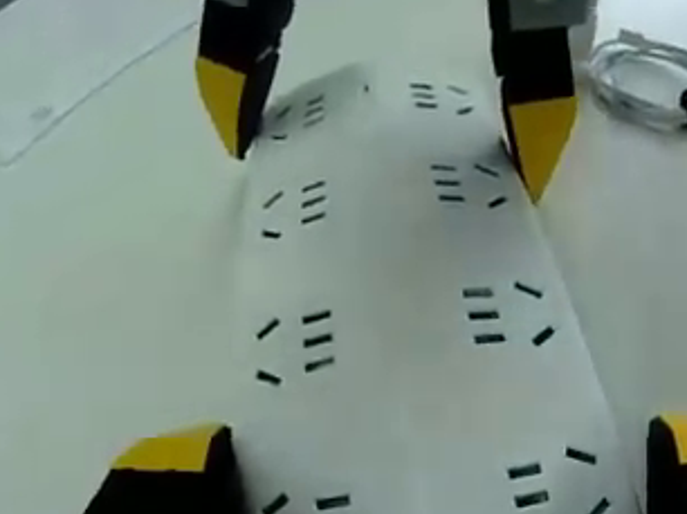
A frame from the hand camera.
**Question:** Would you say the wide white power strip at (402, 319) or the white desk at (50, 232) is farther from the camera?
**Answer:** The farther one is the white desk.

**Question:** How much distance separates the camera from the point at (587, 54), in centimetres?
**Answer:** That's 20.3 centimetres.

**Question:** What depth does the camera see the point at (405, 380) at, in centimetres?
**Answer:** Roughly 10.5 centimetres.

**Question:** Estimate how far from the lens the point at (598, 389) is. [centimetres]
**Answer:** It's about 9.8 centimetres away.

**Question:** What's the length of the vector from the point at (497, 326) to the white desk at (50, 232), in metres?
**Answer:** My estimate is 0.203 metres.

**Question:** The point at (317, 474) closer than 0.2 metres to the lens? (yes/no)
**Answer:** yes

